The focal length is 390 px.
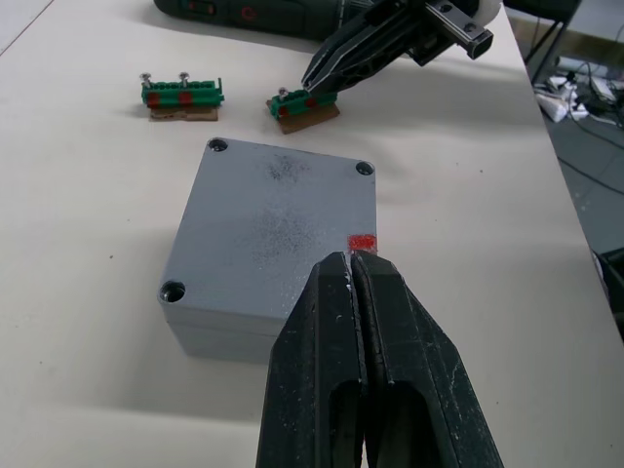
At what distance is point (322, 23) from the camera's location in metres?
0.272

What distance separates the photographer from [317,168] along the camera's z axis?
0.155 metres

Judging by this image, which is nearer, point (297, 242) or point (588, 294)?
point (297, 242)

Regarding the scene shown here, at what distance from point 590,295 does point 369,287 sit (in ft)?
0.654

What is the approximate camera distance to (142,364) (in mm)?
156

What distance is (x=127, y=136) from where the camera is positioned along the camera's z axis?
8.97 inches

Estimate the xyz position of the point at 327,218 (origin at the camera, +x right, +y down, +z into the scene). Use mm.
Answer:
(6, -5, 142)

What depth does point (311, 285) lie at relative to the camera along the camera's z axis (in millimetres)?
80

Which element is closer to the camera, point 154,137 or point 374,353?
point 374,353

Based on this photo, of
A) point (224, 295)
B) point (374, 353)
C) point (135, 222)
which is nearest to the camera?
point (374, 353)

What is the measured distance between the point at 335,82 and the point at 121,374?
0.642ft

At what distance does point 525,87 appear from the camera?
315 millimetres

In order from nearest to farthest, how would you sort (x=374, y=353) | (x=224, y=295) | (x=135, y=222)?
1. (x=374, y=353)
2. (x=224, y=295)
3. (x=135, y=222)

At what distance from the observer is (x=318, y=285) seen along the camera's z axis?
0.076 metres

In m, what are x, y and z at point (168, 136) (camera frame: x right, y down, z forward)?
(-0.086, -0.058, 0.230)

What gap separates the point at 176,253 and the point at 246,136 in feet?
0.424

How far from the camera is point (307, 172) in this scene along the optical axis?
0.154m

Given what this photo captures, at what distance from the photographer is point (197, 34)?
0.961 feet

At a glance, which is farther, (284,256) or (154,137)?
(154,137)

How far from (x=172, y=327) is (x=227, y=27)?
10.21 inches

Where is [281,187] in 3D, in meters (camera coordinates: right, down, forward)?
(-0.012, -0.017, 0.147)

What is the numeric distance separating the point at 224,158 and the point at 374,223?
0.209 feet

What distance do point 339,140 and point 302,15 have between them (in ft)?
0.347
